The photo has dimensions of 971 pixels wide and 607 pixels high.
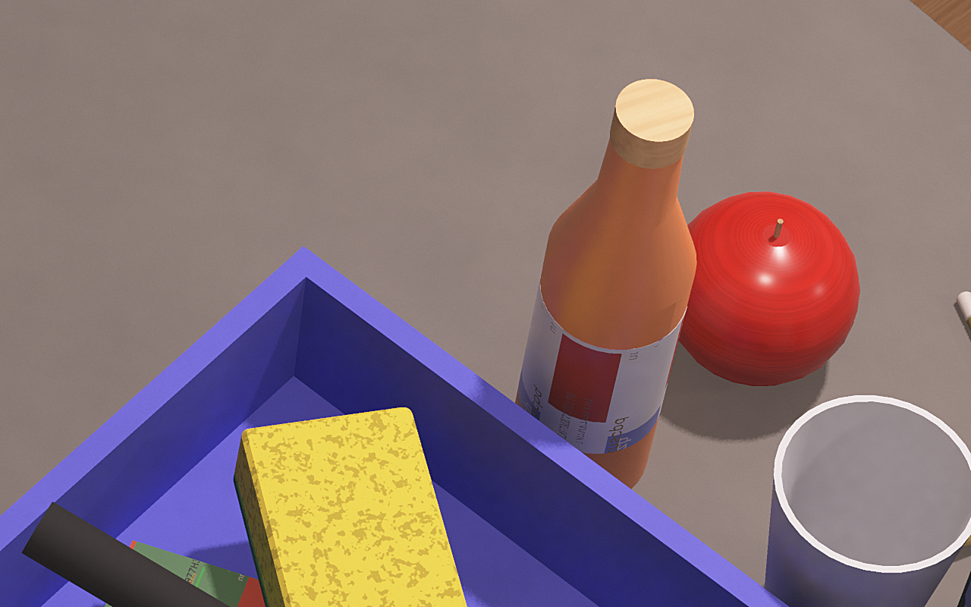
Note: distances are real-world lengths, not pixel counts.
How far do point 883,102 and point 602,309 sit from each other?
30.5cm

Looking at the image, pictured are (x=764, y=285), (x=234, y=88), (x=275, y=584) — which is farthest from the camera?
(x=234, y=88)

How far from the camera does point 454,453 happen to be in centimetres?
172.7

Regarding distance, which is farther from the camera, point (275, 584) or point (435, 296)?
point (435, 296)

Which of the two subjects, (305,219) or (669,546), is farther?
(305,219)

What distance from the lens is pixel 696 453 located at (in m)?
1.779

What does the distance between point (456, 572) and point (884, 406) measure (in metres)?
0.186

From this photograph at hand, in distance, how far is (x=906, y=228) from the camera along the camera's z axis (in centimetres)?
186.2

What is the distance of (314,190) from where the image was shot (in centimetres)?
183.8

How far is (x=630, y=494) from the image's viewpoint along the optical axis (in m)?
1.673

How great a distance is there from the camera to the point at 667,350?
5.524 feet

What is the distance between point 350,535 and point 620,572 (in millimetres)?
120

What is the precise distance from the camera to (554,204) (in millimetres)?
1848

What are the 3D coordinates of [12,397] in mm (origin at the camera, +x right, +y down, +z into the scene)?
(-198, 39, 1758)

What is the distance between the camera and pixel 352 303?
1713 millimetres

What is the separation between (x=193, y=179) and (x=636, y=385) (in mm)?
254

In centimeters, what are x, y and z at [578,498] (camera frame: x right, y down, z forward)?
(3.7, 7.8, 168.3)

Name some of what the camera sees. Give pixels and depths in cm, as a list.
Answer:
- bottle [616, 290]: 163.9 cm
